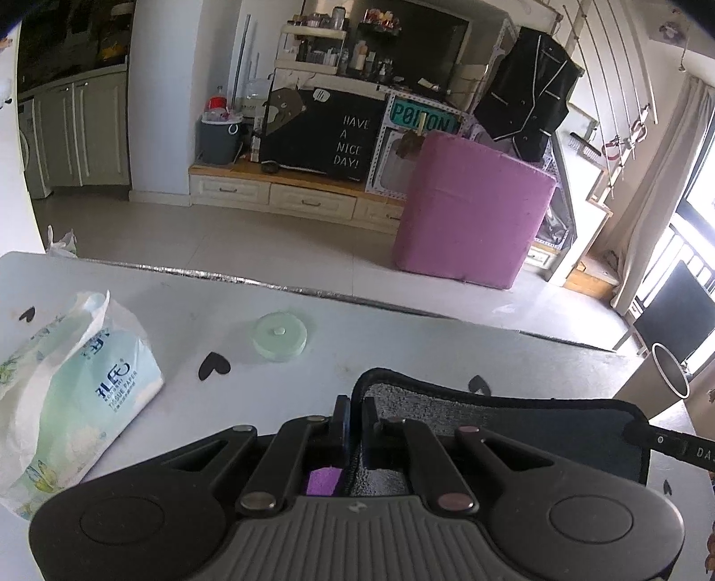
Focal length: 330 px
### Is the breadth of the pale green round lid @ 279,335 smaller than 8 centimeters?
yep

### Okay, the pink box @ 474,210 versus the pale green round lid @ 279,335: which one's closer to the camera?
The pale green round lid sits closer.

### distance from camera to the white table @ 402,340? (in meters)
Estimated at 0.348 meters.

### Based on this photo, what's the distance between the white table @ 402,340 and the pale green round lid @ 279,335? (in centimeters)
Roughly 12.8 centimeters.

